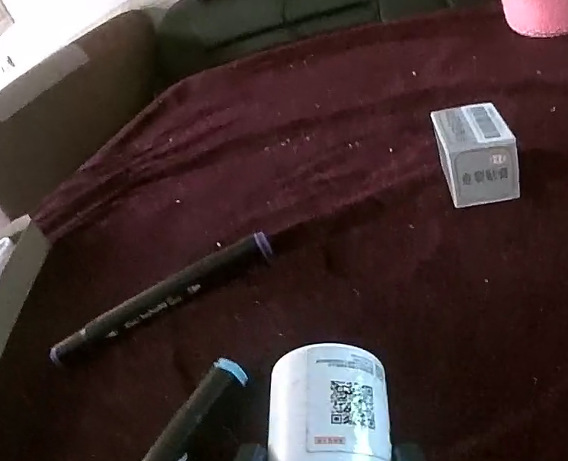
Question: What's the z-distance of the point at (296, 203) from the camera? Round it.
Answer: ~11 inches

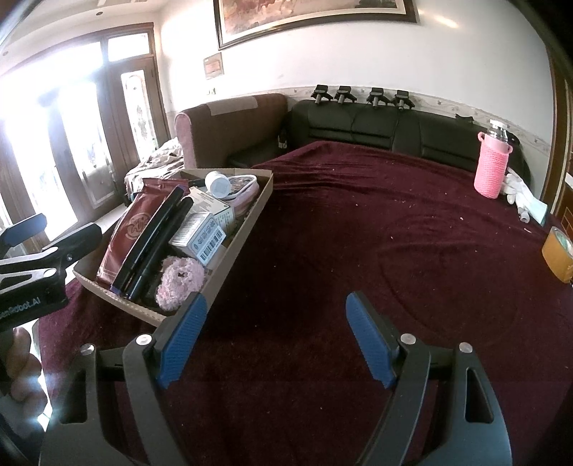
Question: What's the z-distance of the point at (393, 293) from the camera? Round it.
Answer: ~8 inches

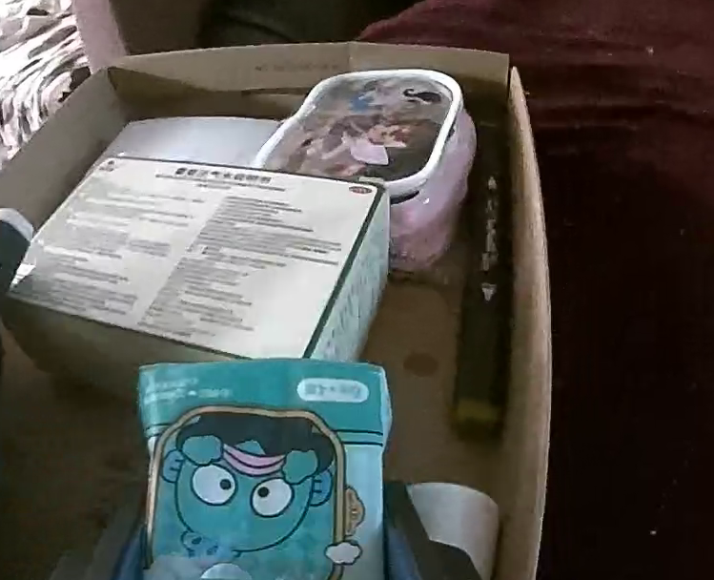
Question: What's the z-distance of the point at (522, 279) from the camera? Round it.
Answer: ~7 inches

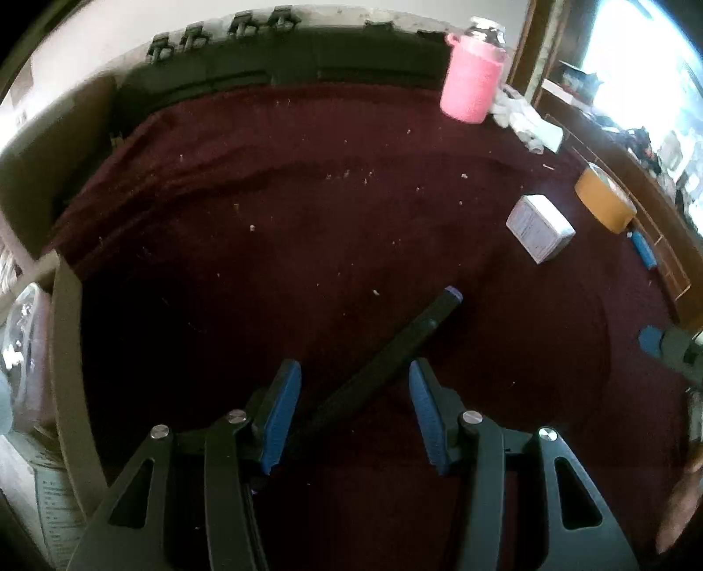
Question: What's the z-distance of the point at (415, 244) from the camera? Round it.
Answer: ~7 inches

